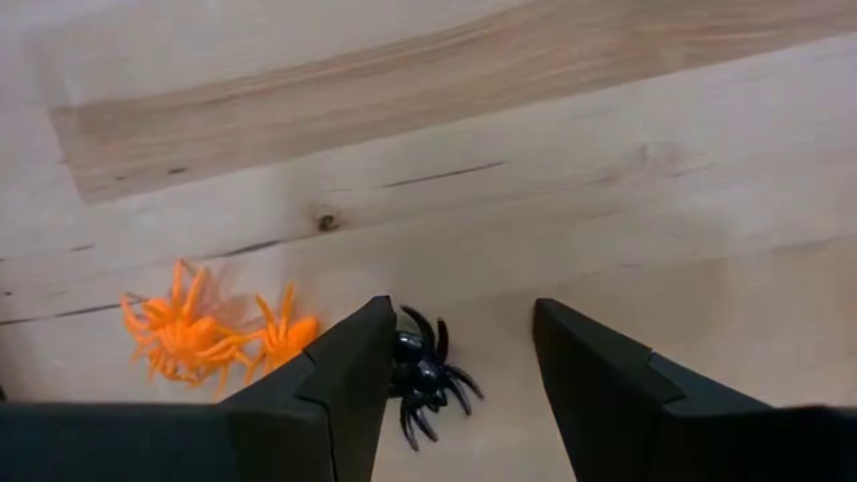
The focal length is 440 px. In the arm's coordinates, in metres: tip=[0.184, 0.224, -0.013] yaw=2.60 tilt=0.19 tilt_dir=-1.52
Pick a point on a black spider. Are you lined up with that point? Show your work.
Black spider: pixel (426, 376)
Where the gripper would land: (471, 320)
Offset right in the image ~ -0.011 m
Offset up in the image ~ -0.014 m
Image right, in the arm's axes = (cos(yaw), sin(yaw)) = (cos(2.60), sin(2.60)) = (-0.857, 0.516)
Image up, in the arm's axes = (-sin(yaw), cos(yaw)) = (-0.516, -0.857)
Move = offset right * image right + offset up * image up = -0.011 * (-0.857, 0.516) + (-0.014) * (-0.516, -0.857) = (0.017, 0.006) m
New position = tip + move = (0.184, 0.224) + (0.017, 0.006) = (0.201, 0.230) m
Length of the move = sqrt(0.017**2 + 0.006**2) = 0.018 m
Lined up (within 0.02 m)? 0.018 < 0.02, so yes
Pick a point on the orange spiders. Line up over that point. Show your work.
Orange spiders: pixel (201, 331)
Where the gripper would land: (471, 320)
Offset right in the image ~ -0.066 m
Offset up in the image ~ -0.001 m
Image right, in the arm's axes = (cos(yaw), sin(yaw)) = (cos(2.60), sin(2.60)) = (-0.857, 0.516)
Image up, in the arm's axes = (-sin(yaw), cos(yaw)) = (-0.516, -0.857)
Move = offset right * image right + offset up * image up = -0.066 * (-0.857, 0.516) + (-0.001) * (-0.516, -0.857) = (0.057, -0.033) m
New position = tip + move = (0.184, 0.224) + (0.057, -0.033) = (0.241, 0.191) m
Length of the move = sqrt(0.057**2 + (-0.033)**2) = 0.066 m
Lined up before the move (within 0.02 m)? 0.066 >= 0.02, so no
